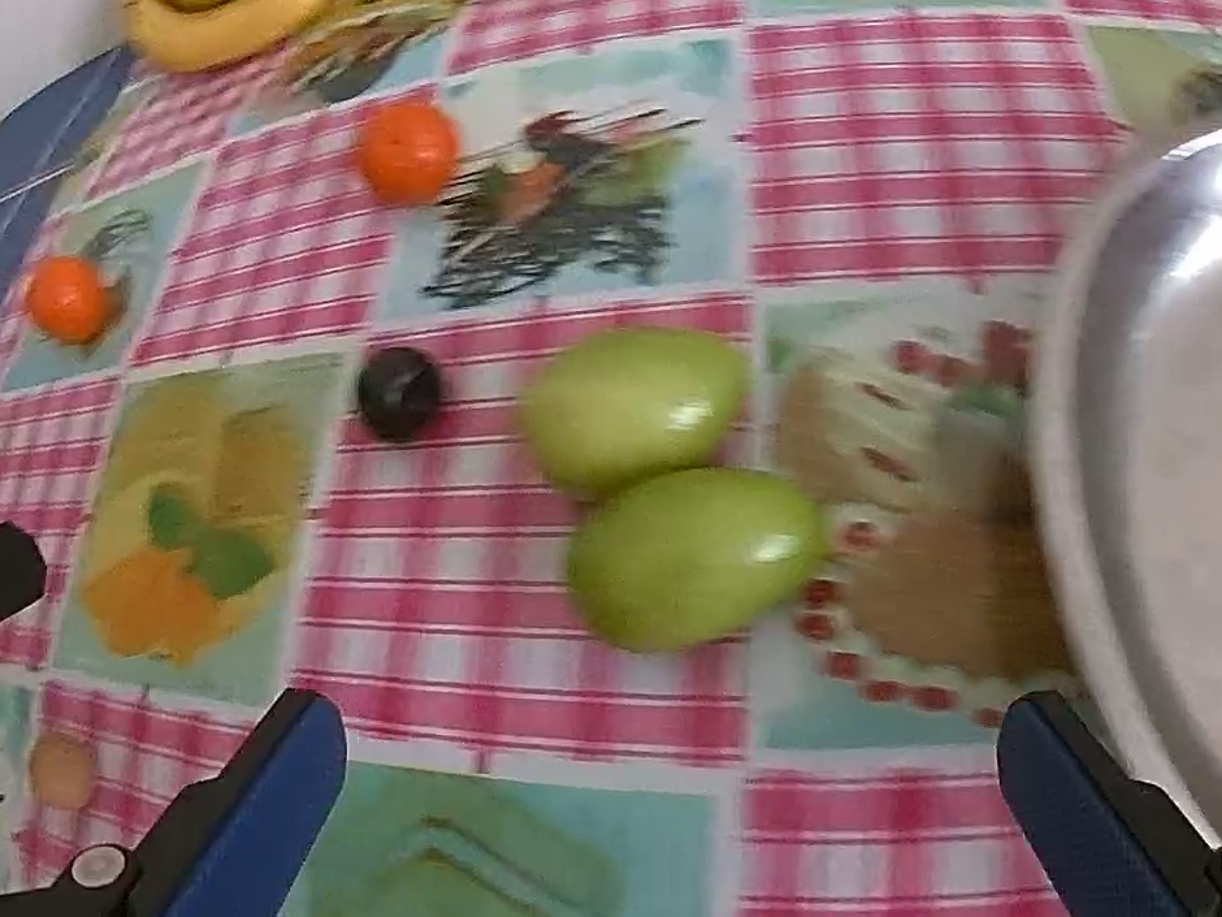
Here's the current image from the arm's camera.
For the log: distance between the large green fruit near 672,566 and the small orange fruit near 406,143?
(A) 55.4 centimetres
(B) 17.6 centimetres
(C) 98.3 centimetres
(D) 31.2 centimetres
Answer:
B
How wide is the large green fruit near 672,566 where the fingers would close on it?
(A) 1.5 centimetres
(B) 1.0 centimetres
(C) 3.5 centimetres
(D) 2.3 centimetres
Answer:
C
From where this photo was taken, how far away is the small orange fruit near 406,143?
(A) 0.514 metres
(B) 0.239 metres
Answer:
B
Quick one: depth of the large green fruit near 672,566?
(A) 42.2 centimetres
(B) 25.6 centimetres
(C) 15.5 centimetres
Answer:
C
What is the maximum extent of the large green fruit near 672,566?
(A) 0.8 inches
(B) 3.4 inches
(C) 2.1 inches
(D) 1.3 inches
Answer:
C
